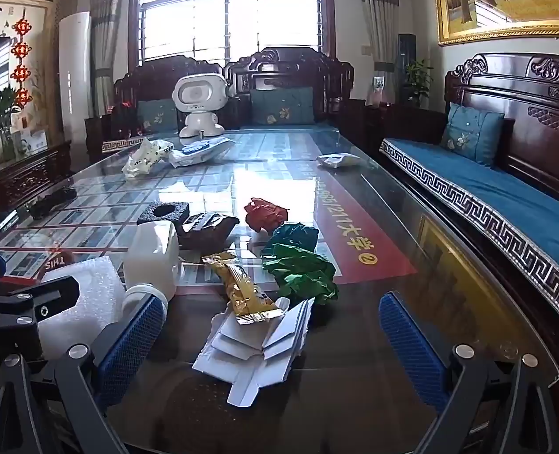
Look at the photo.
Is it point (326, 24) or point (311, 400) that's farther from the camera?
point (326, 24)
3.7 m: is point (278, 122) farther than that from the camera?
nope
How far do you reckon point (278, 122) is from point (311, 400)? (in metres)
2.15 m
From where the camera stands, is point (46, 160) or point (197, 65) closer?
point (46, 160)
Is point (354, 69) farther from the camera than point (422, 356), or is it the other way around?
point (354, 69)
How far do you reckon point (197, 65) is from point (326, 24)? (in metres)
1.23 m
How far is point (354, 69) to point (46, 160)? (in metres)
2.65 m
